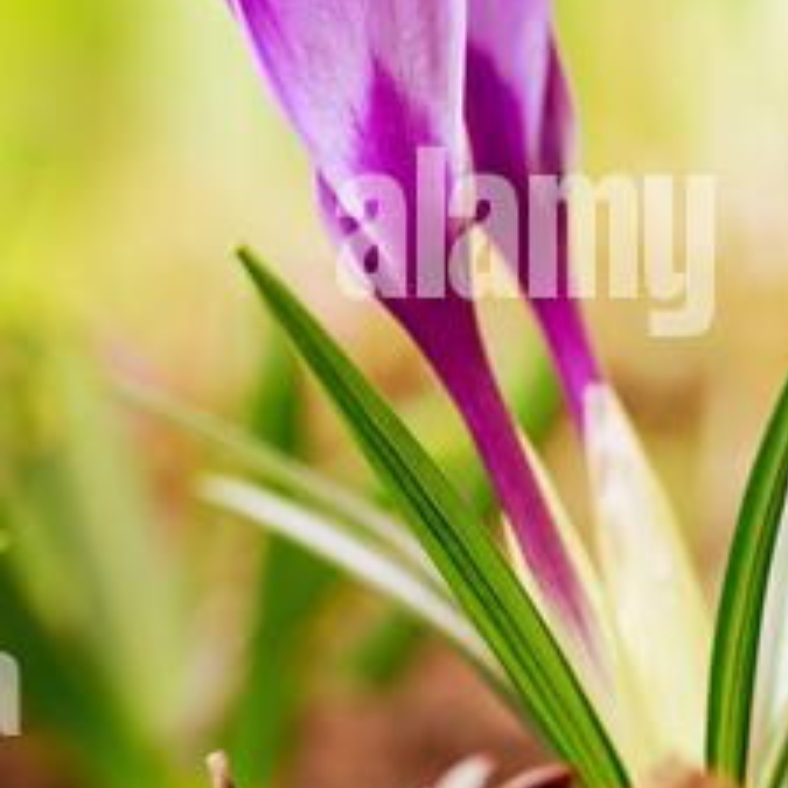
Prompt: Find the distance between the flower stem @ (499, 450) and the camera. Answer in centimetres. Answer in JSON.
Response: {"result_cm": 29.4}

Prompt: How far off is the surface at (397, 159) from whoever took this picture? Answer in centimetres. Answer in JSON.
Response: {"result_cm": 28.0}

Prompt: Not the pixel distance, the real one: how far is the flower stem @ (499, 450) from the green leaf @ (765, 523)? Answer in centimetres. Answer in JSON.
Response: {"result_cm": 2.6}

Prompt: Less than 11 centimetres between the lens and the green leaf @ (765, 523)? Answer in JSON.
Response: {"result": false}

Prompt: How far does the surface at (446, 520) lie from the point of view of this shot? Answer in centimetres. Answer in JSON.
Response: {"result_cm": 28.1}

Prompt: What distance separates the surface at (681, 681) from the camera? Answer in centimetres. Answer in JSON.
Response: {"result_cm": 29.4}

